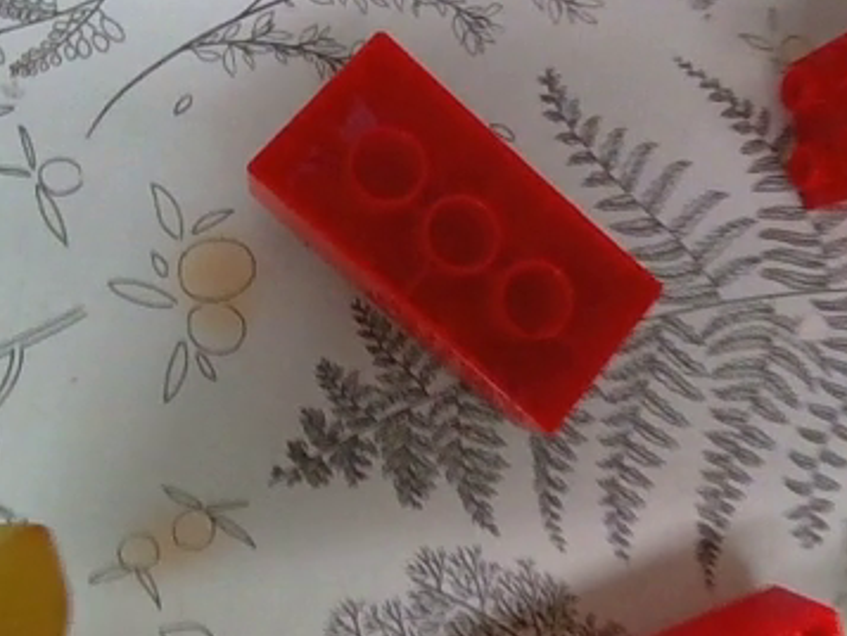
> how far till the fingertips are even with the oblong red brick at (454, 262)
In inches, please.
2.4 in
